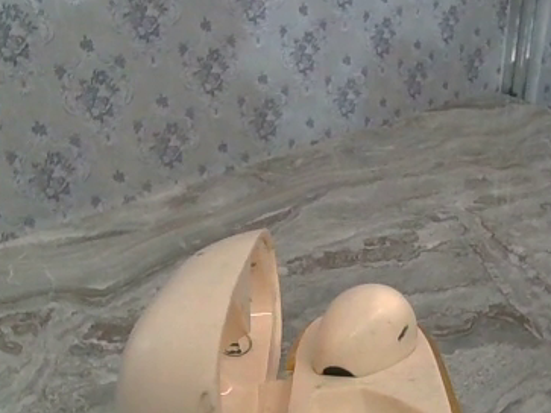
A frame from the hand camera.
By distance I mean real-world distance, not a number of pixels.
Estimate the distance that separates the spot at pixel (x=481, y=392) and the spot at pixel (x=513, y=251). 17.1 centimetres
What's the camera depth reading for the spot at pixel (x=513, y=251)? 48.1 centimetres
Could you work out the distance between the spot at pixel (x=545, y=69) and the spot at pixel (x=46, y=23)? 66.9 centimetres
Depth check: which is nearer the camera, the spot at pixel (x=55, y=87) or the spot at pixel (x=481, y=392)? the spot at pixel (x=481, y=392)
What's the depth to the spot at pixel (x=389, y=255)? 49.0 centimetres
